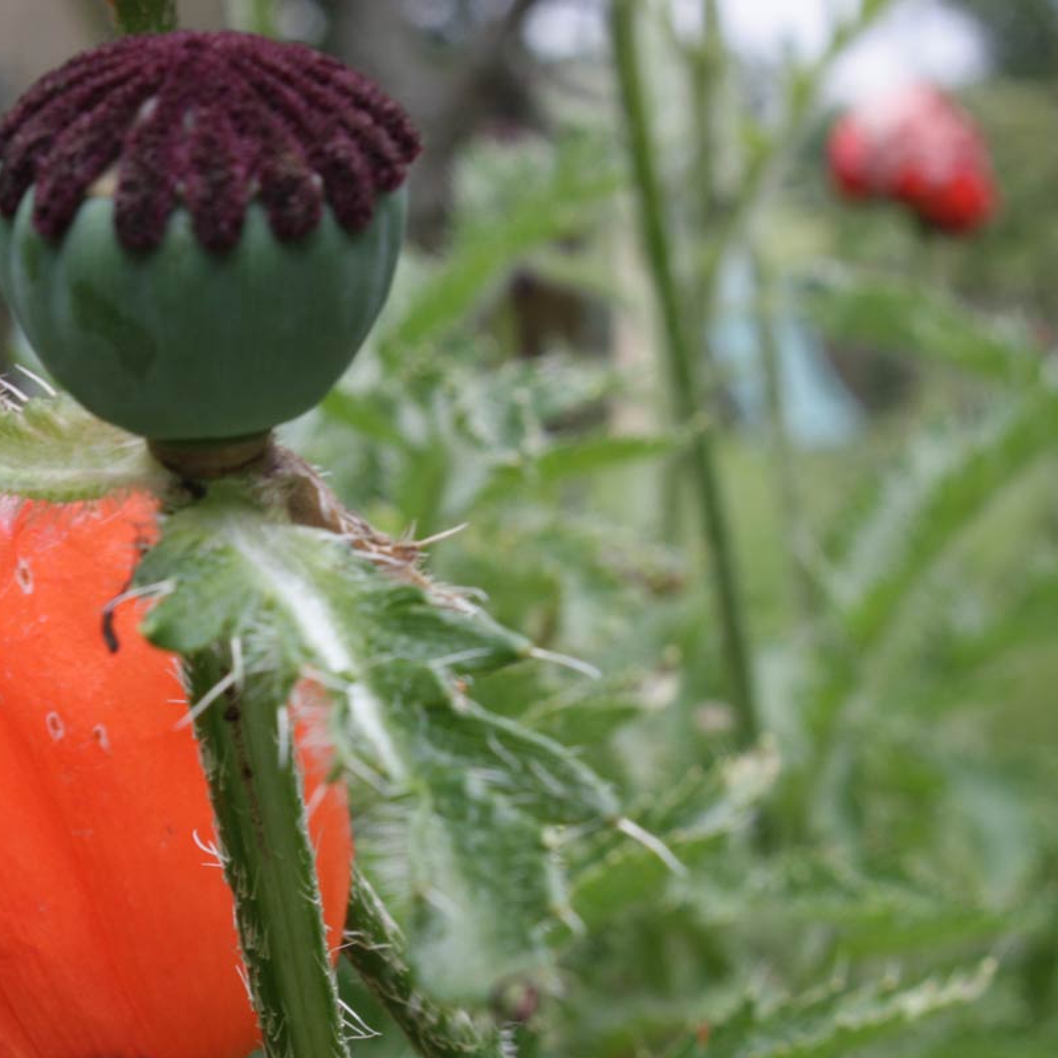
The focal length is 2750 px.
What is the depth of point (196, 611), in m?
0.17
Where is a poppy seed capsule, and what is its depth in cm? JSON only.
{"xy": [199, 226], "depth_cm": 16.8}
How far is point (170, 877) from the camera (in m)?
0.20
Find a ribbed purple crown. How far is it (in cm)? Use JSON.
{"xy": [203, 138], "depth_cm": 16.9}
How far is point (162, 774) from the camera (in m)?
0.20
